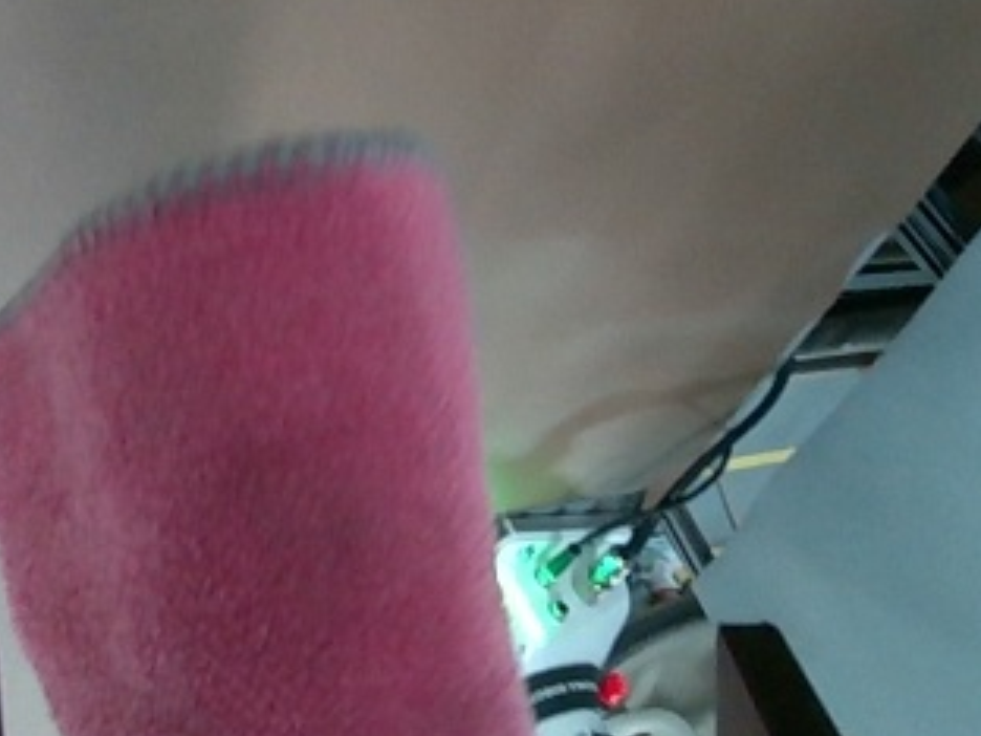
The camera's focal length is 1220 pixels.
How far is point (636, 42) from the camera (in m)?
0.623
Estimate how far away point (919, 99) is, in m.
0.754
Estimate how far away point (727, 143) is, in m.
0.714
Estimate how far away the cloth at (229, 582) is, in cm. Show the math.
Real span ≈ 9.5 cm
Opposite edges: (15, 622), (491, 535)
Span in pixels = sqrt((491 - 15)^2 + (622 - 535)^2) = 484 px
Depth = focal length * real span / span in pixels = 1220 * 9.5 / 484 = 23.9 cm
